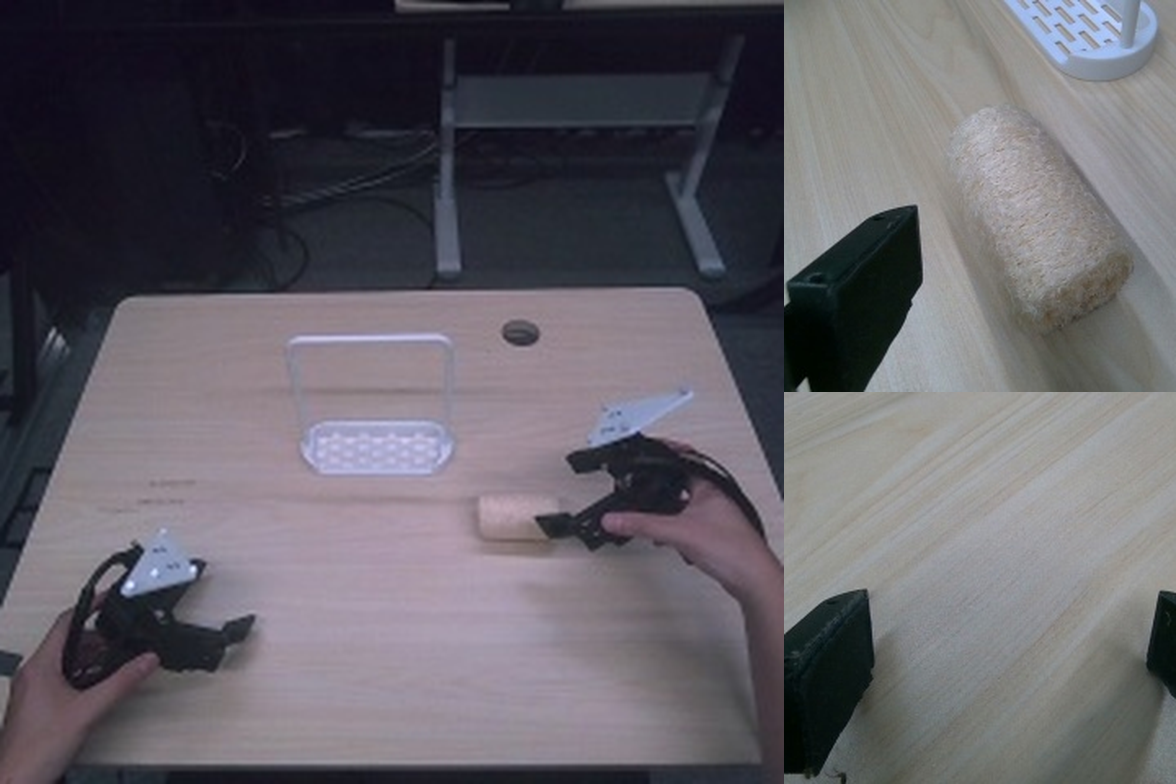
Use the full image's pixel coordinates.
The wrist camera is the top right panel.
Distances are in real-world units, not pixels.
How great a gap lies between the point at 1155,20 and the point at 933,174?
156 millimetres

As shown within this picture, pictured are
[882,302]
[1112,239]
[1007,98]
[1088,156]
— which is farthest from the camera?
[1007,98]

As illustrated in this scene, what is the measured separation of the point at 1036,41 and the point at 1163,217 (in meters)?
0.140

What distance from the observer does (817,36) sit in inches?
10.91

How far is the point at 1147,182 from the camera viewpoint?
16.3 centimetres

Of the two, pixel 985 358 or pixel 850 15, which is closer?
pixel 985 358

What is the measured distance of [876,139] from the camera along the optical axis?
0.702ft

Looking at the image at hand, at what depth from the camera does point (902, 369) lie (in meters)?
0.148

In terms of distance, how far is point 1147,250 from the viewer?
147 mm

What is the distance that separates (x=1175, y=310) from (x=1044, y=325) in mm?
55

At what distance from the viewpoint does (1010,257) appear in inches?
4.49

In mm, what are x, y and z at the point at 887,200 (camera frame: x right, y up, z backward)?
(-46, -2, -191)

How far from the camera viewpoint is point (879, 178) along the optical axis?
199 mm

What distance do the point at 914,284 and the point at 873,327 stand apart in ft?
0.055

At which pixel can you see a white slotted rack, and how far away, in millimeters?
(1082,38), 218 millimeters

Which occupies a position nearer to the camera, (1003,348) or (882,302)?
(882,302)

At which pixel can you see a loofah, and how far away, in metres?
[1039, 224], 0.112 metres

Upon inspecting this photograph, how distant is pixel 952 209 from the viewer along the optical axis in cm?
17.9

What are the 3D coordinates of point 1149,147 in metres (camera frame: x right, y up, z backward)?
(0.087, 0.025, -0.172)
